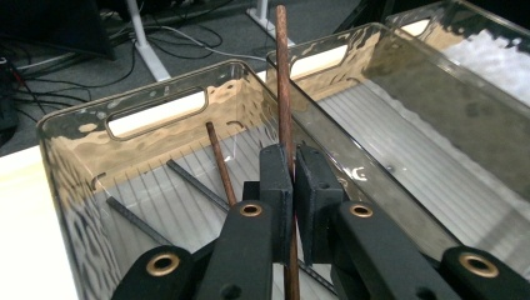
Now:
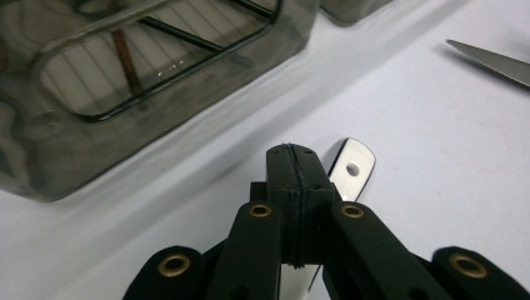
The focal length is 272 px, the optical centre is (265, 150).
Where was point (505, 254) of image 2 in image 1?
out of view
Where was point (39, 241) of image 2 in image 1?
out of view
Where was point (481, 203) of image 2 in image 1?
out of view
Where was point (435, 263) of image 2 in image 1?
on the gripper
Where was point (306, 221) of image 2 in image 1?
moved
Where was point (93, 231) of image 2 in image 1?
out of view
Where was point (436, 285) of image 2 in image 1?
on the gripper
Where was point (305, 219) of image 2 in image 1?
moved
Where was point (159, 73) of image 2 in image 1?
out of view
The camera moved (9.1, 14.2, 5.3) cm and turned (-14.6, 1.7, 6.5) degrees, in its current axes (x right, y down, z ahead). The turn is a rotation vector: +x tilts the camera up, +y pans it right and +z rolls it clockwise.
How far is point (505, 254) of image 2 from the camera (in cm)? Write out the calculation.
In image 1: out of view, so can't triangulate
Depth by eye ≈ 11.9 cm
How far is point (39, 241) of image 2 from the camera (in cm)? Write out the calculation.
In image 1: out of view, so can't triangulate
Depth by eye ≈ 10.7 cm
